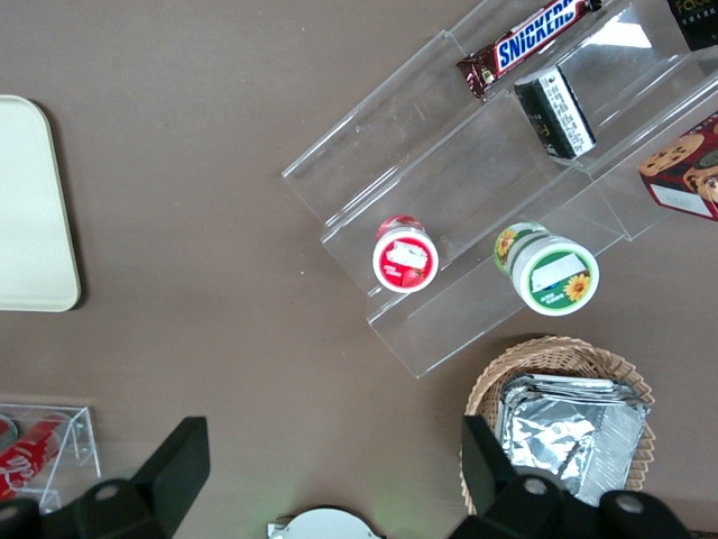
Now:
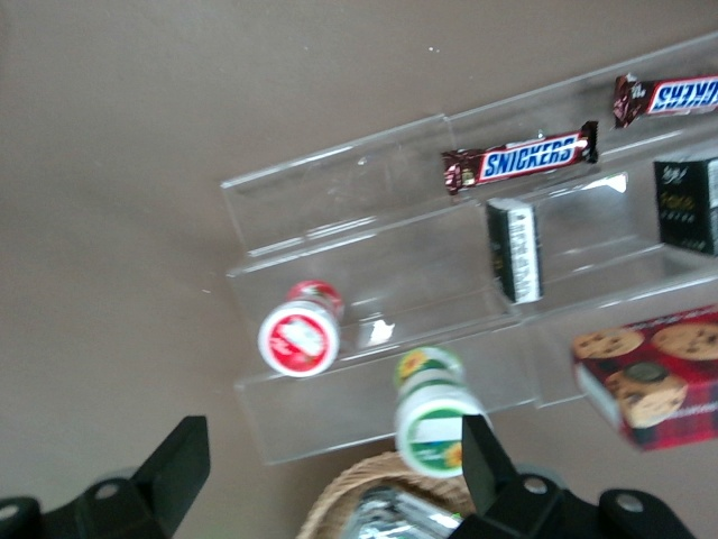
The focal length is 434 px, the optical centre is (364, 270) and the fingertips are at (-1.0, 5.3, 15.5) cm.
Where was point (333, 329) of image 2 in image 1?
[429, 240]
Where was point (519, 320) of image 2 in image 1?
[583, 170]
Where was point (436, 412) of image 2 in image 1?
[544, 259]
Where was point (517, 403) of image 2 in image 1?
[609, 245]
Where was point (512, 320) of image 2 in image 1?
[576, 173]
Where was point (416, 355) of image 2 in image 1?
[506, 235]
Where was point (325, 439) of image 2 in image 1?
[457, 338]
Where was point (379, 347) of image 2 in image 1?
[471, 242]
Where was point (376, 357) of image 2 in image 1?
[472, 251]
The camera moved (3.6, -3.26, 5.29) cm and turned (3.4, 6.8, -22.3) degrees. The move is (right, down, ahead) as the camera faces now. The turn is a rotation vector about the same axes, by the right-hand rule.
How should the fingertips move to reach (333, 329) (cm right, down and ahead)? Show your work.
Match in image 1: (429, 240)
Lens distortion: small
Corrected for the turn = (429, 240) rotated by (-3.4, -6.8, 22.3) degrees = (380, 282)
Disparity in x = 380 - 333 = 47 px
Pixels from centre = 380 - 364 = 16 px
Depth = (focal length * move right - pixels from centre * move ahead) / disparity = (434 * 3.6 - 16 * 5.29) / 47 = (1562.4 - 84.64) / 47 = 1477.76 / 47 = 31.4 cm
Right of the camera = (x - centre x) * depth / focal length = (333 - 364) * 31.4 / 434 = -2.2 cm
Down from the camera = (y - centre y) * depth / focal length = (329 - 270) * 31.4 / 434 = 4.3 cm
From the fingertips = (right, down, depth) - fingertips = (-2.2, 4.3, 31.4) - (-1.0, 5.3, 15.5) = (-1.2, -1.0, 15.9) cm
Would closing now pinch that exact spot? no
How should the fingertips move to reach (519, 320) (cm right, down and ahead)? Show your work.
Match in image 1: (583, 170)
Lens distortion: small
Corrected for the turn = (583, 170) rotated by (-3.4, -6.8, 22.3) degrees = (537, 276)
Disparity in y = 276 - 320 = -44 px
Pixels from centre = 276 - 270 = 6 px
Depth = (focal length * move down - pixels from centre * move ahead) / disparity = (434 * (-3.26) - 6 * 5.29) / (-44) = (-1414.84 - 31.74) / (-44) = -1446.58 / (-44) = 32.9 cm
Right of the camera = (x - centre x) * depth / focal length = (519 - 364) * 32.9 / 434 = 11.8 cm
Down from the camera = (y - centre y) * depth / focal length = (320 - 270) * 32.9 / 434 = 3.8 cm
From the fingertips = (right, down, depth) - fingertips = (11.8, 3.8, 32.9) - (-1.0, 5.3, 15.5) = (12.8, -1.5, 17.4) cm
Would closing now pinch that exact spot? no
